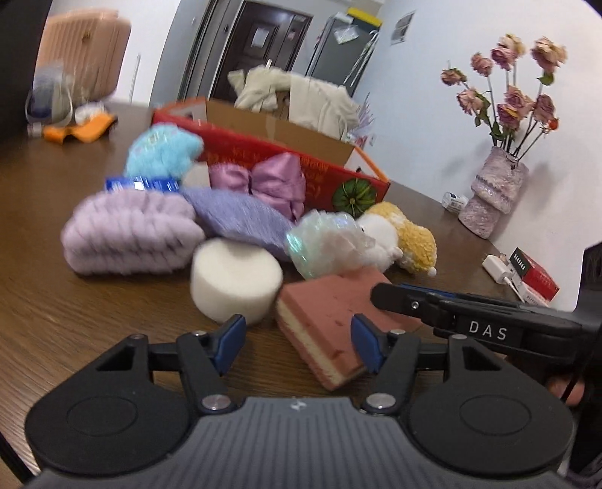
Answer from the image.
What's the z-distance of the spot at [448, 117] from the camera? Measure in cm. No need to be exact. Approximately 100 centimetres.
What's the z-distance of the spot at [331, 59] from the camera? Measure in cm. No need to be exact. Approximately 248 centimetres.
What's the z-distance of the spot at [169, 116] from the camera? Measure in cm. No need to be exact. Approximately 29 centimetres.
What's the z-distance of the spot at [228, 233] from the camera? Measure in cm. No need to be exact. Approximately 19 centimetres.
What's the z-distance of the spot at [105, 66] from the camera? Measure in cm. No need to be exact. Approximately 41 centimetres.
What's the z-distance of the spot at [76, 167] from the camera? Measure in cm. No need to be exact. Approximately 25 centimetres.
